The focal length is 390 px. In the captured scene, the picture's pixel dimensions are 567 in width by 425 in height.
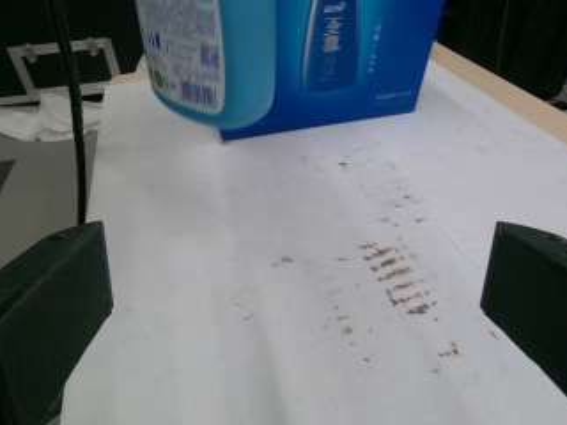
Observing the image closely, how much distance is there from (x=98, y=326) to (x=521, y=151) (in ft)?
1.510

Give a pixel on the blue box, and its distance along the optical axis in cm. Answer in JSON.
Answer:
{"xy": [355, 57], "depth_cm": 41.8}

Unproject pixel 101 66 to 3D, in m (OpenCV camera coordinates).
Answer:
(-0.851, -0.685, 1.746)

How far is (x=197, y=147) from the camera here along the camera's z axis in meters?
0.432

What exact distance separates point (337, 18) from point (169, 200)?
245mm

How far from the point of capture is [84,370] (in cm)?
23.8

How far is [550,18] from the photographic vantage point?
5.466 ft

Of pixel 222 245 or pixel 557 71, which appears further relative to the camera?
pixel 557 71

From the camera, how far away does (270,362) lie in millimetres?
245

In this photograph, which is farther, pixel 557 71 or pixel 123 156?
pixel 557 71

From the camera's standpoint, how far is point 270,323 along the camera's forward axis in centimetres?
26.6

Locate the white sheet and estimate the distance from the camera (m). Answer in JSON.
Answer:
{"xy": [257, 266], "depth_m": 0.304}

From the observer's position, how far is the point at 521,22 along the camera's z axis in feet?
5.472

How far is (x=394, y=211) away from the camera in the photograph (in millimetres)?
352

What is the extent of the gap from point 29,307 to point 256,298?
0.228m

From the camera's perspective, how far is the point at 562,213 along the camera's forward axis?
1.150 ft

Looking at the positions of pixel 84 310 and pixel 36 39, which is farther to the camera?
pixel 36 39

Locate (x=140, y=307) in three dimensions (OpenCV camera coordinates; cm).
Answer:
(-10.4, 6.9, 27.5)

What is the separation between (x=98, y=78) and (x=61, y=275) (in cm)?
201.1
